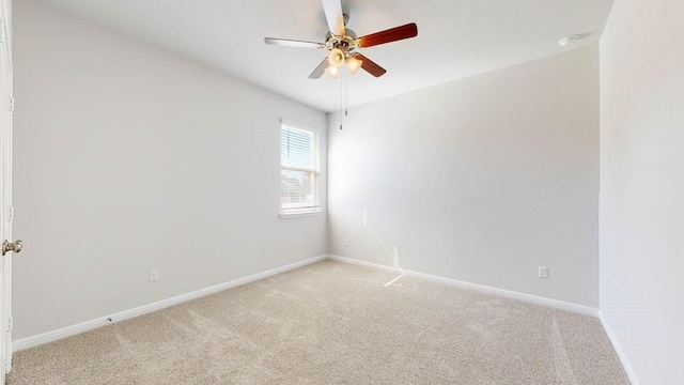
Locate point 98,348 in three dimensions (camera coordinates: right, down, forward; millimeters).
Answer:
(-1776, 1136, 2068)

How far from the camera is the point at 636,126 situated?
67.0 inches

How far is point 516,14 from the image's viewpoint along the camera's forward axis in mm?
2203

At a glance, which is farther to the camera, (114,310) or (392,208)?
(392,208)

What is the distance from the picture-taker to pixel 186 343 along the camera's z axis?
2.13 meters

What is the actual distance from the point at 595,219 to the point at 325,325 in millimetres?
2669

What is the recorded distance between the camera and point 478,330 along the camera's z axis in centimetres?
236

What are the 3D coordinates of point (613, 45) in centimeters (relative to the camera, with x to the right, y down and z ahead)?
(208, -112, 217)

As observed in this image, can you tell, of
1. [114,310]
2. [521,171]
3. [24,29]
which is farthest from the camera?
[521,171]

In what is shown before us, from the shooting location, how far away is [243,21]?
2.32 metres

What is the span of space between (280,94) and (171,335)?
308 centimetres

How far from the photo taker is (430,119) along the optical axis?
3703 millimetres

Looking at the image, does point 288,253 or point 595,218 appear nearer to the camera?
point 595,218

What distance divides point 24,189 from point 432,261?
13.0 ft

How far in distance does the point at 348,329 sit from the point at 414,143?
2.51 metres

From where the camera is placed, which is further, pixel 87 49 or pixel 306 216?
pixel 306 216

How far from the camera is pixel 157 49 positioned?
2.74 metres

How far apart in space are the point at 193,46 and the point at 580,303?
444 cm

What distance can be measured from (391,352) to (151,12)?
3163 mm

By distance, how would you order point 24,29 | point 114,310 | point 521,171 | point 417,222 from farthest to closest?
point 417,222 > point 521,171 > point 114,310 > point 24,29

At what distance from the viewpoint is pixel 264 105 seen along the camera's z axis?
3.78m

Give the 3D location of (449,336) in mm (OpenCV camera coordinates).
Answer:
(862, 1153, 2271)

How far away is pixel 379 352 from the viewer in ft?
6.71
